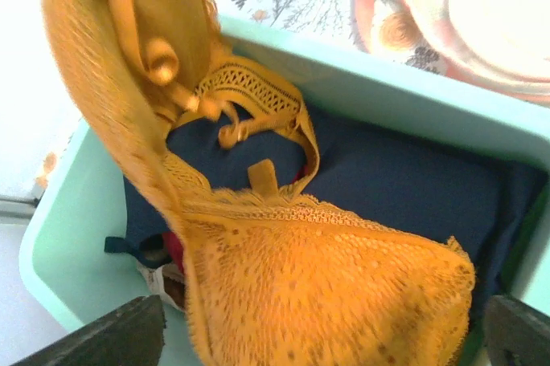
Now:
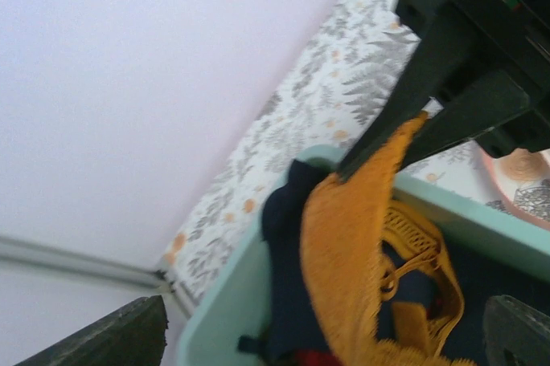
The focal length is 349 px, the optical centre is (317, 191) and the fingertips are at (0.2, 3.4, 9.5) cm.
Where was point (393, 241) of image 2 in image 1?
[246, 104]
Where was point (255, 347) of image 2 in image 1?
[123, 244]
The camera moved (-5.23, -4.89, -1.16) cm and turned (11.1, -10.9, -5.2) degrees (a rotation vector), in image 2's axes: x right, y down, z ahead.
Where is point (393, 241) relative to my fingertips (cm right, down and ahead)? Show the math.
Match in image 1: (246, 104)
Lens distortion: small
Without the rotation = (246, 104) rotated by (-11.1, 10.9, 5.2) degrees = (319, 172)
Parallax in x = 319 - 393 = -74 px
Pixels from centre = 319 - 317 = 2 px
Depth = (focal length * move right - pixels from centre * move ahead) / parallax = (349 * (-5.23) - 2 * (-1.16)) / (-74) = (-1825.27 - (-2.32)) / (-74) = -1822.95 / (-74) = 24.6 cm
Right of the camera = (x - centre x) * depth / focal length = (393 - 317) * 24.6 / 349 = 5.4 cm
Down from the camera = (y - centre y) * depth / focal length = (241 - 191) * 24.6 / 349 = 3.5 cm
Offset = (right, down, depth) - fingertips = (5.4, 3.5, 24.6) - (0.2, 3.4, 9.5) = (5.2, 0.1, 15.1) cm
Between the fingers? no
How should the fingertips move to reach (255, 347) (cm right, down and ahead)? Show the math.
Match in image 1: (123, 244)
Lens distortion: small
Without the rotation = (123, 244) rotated by (-11.1, 10.9, 5.2) degrees = (190, 294)
Parallax in x = 190 - 255 = -65 px
Pixels from centre = 190 - 317 = -127 px
Depth = (focal length * move right - pixels from centre * move ahead) / parallax = (349 * (-5.23) - (-127) * (-1.16)) / (-65) = (-1825.27 - 147.32) / (-65) = -1972.59 / (-65) = 30.3 cm
Right of the camera = (x - centre x) * depth / focal length = (255 - 317) * 30.3 / 349 = -5.4 cm
Down from the camera = (y - centre y) * depth / focal length = (347 - 191) * 30.3 / 349 = 13.5 cm
Offset = (right, down, depth) - fingertips = (-5.4, 13.5, 30.3) - (0.2, 3.4, 9.5) = (-5.6, 10.1, 20.8) cm
Between the fingers? no
